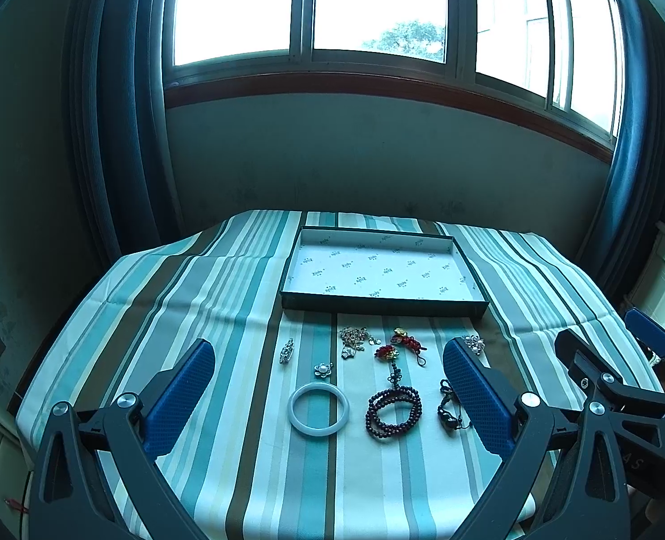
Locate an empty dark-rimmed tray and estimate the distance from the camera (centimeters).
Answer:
(383, 303), 39.6 centimeters

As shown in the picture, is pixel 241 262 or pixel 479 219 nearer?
pixel 241 262

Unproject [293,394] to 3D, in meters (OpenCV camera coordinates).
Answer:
(-0.044, 0.142, 0.291)

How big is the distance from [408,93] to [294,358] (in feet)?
2.706

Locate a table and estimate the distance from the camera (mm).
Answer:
(222, 315), 390 mm

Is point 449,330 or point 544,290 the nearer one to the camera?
point 449,330

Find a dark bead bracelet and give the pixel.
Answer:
[393,414]

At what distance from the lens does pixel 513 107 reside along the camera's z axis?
2.317 feet

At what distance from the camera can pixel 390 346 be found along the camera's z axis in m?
0.348

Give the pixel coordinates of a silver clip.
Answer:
(286, 350)

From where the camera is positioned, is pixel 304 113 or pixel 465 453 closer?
pixel 465 453

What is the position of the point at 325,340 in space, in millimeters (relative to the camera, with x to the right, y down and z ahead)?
(-9, 97, 370)

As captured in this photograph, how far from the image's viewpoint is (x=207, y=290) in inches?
17.32

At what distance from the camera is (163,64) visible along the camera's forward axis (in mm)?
680

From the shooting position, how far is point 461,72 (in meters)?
0.757

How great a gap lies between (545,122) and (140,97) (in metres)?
1.437

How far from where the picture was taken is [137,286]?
0.429 meters

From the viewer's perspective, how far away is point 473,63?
728 mm

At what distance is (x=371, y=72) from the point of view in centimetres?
71.9

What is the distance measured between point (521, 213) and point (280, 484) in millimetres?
1212

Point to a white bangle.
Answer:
(318, 410)

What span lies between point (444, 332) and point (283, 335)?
0.773 ft
